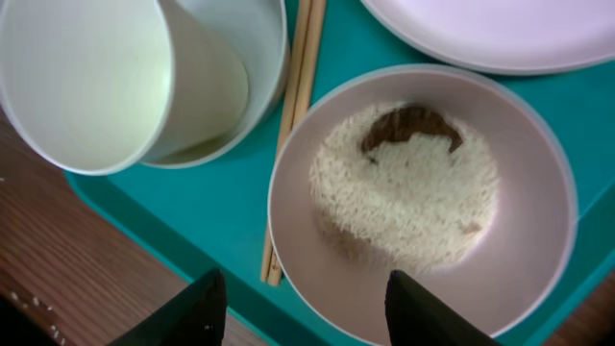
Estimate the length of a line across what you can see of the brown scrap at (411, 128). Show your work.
True size ~ 4.0 cm
Edge pixels: (369, 128), (455, 128)
Apparent size = 455 - 369 = 86 px
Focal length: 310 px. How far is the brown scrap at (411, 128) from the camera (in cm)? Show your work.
Depth = focal length * true size / apparent size = 310 * 4.0 / 86 = 14.4 cm
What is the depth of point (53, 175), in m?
0.227
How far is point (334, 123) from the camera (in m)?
0.150
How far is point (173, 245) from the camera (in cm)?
19.8
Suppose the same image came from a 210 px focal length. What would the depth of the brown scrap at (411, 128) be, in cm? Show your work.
Depth = focal length * true size / apparent size = 210 * 4.0 / 86 = 9.8 cm
